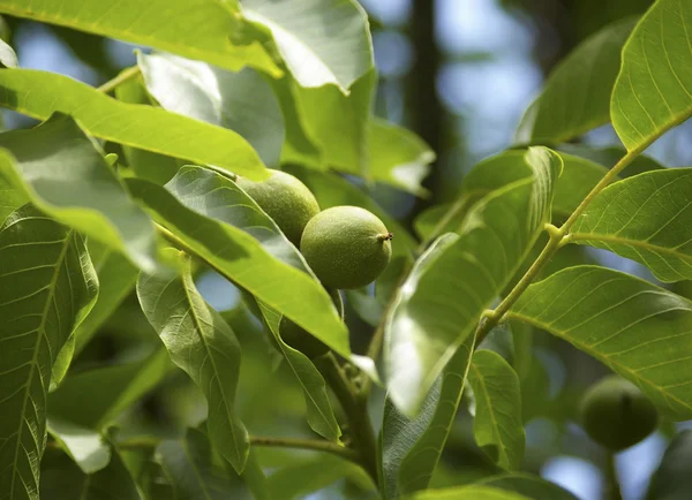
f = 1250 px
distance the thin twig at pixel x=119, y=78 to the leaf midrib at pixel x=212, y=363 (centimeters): 17.3
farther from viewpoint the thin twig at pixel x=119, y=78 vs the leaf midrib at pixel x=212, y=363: thin twig
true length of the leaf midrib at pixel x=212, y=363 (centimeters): 8.7
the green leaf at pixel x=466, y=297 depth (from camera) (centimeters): 44.1
